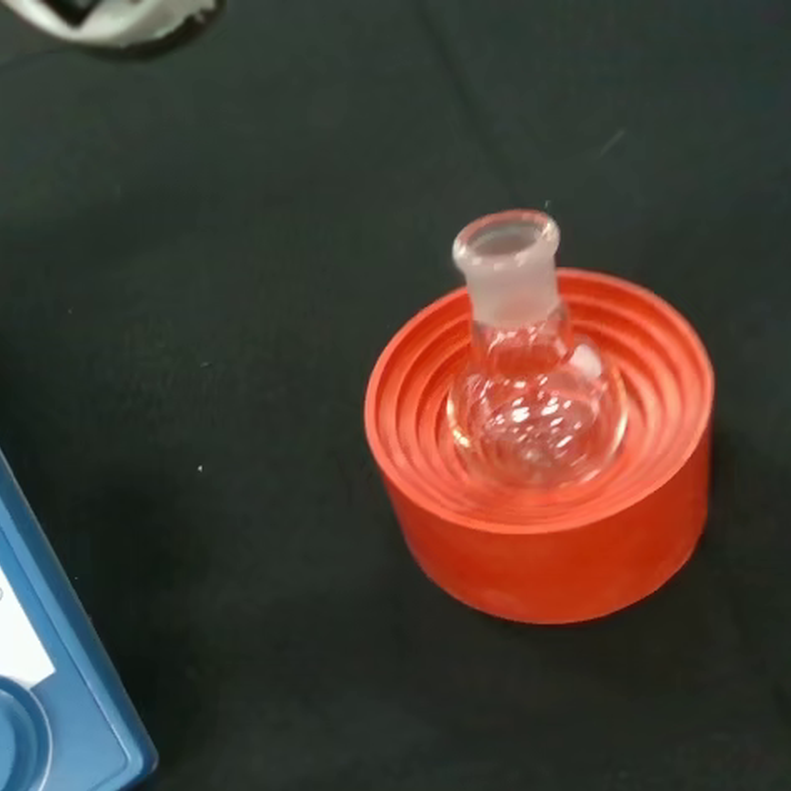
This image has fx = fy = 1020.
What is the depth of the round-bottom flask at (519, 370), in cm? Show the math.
Real size ~ 7.6 cm
Opposite edges: (468, 226), (560, 486)
Size in pixels = sqrt((560 - 468)**2 + (486 - 226)**2) = 276 px
Distance from the camera = focal length * real size / size in pixels = 1020 * 7.6 / 276 = 28.1 cm
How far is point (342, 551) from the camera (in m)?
0.322
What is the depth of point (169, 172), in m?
0.457
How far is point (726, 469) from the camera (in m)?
0.310
